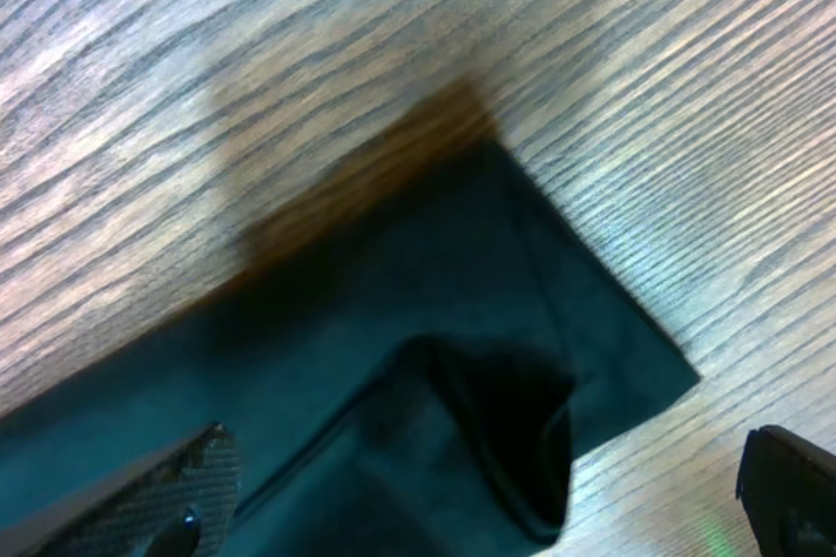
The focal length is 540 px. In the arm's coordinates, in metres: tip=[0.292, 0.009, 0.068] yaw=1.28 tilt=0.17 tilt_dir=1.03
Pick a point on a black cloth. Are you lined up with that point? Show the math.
Black cloth: at (439, 354)
Going straight down, the gripper lands at: (448, 261)
Gap right in the picture ~ -0.005 m
Gap up in the picture ~ -0.034 m
Picture right, in the arm's axes = (cos(yaw), sin(yaw)) = (cos(1.28), sin(1.28)) = (0.287, 0.958)
Picture up, in the arm's axes = (-sin(yaw), cos(yaw)) = (-0.958, 0.287)
Move = gap right * picture right + gap up * picture up = -0.005 * (0.287, 0.958) + (-0.034) * (-0.958, 0.287) = (0.031, -0.015) m
Target = tip + move = (0.292, 0.009) + (0.031, -0.015) = (0.323, -0.006) m
Length of the move = sqrt(0.031**2 + (-0.015)**2) = 0.034 m
Lined up (within 0.02 m)? 0.034 >= 0.02, so no
